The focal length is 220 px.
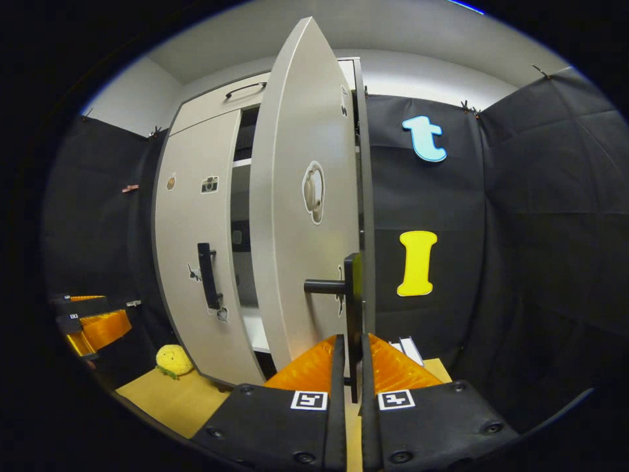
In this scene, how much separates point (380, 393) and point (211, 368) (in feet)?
1.07

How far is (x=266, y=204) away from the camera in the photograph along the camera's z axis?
4.52 inches

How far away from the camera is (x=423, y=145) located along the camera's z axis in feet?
1.42

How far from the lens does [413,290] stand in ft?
1.46

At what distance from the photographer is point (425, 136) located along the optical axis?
1.409 feet

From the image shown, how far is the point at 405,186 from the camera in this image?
44.4cm

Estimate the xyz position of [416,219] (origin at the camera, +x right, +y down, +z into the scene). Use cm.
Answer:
(23.4, -4.4, 44.3)

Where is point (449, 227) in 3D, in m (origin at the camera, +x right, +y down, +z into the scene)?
(0.324, -0.025, 0.431)

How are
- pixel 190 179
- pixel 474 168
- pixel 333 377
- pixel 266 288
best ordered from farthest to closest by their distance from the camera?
pixel 474 168 → pixel 190 179 → pixel 266 288 → pixel 333 377

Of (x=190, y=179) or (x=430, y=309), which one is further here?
(x=430, y=309)

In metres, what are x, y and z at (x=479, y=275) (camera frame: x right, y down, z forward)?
(0.426, 0.118, 0.415)

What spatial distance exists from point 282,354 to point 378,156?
481 mm

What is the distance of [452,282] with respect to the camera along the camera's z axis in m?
0.43

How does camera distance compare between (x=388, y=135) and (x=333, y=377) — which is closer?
(x=333, y=377)

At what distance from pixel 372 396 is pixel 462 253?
0.51 m

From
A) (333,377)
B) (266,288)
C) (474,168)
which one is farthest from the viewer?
(474,168)

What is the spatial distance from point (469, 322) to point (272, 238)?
1.997ft

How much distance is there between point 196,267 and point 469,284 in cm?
58.8

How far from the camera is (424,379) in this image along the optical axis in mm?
66

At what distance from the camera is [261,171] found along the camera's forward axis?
115mm

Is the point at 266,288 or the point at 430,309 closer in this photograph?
the point at 266,288

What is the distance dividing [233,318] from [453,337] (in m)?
0.57

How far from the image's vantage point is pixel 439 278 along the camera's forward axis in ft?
1.43
